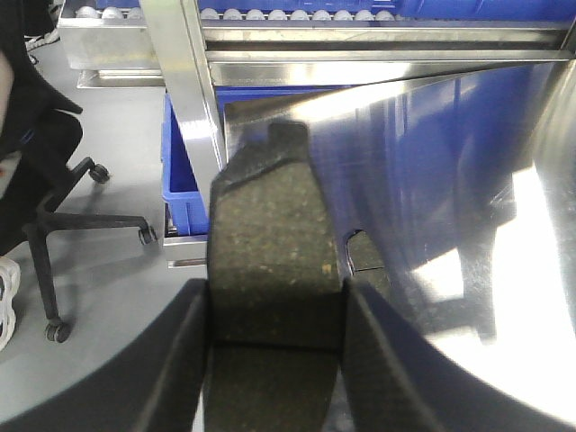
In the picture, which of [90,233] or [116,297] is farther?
[90,233]

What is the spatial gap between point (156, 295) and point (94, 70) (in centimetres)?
83.2

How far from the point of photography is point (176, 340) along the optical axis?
0.269 feet

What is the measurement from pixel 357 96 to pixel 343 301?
1.909ft

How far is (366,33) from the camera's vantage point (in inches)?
25.78

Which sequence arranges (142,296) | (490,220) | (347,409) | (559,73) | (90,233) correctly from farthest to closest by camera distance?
(90,233), (142,296), (559,73), (490,220), (347,409)

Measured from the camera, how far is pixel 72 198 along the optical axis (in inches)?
60.75

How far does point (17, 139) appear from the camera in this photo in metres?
0.871

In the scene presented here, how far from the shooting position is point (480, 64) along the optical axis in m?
0.682

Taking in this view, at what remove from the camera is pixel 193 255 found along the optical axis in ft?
3.371

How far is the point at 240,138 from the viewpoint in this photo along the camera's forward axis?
60.9cm

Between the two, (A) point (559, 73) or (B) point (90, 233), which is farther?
(B) point (90, 233)

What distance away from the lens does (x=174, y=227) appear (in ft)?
3.376

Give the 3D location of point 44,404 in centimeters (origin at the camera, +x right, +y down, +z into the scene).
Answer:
(-3.3, 3.0, 6.4)

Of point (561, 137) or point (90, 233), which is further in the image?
point (90, 233)

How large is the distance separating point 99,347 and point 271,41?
1.009 m

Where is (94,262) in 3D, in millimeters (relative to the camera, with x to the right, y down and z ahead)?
(-581, 208, 1402)

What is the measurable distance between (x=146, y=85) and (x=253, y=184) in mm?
607

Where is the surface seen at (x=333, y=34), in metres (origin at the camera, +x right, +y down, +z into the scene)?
(0.079, -0.235, 0.649)

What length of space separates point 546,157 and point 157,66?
0.529 m

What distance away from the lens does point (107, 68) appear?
63.2 cm

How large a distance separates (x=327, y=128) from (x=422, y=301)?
0.273 meters

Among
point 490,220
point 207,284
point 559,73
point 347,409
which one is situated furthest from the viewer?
point 559,73
